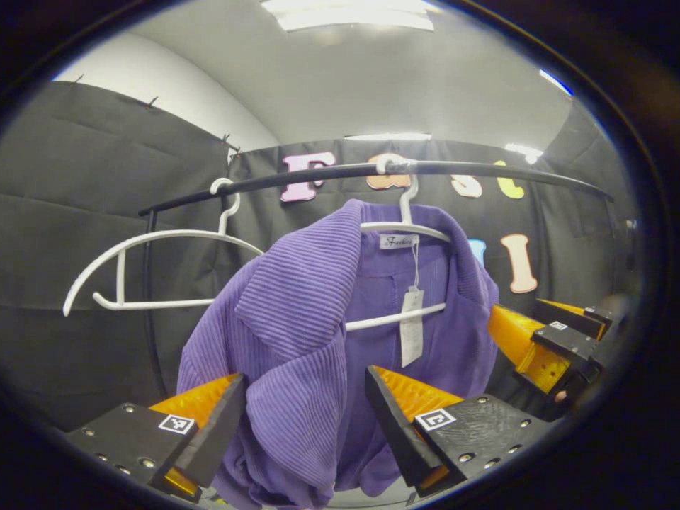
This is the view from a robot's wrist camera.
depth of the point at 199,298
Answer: 89.1 cm
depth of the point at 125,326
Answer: 53.9 cm
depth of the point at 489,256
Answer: 86.9 cm
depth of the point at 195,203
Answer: 93.9 cm
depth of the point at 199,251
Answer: 93.1 cm
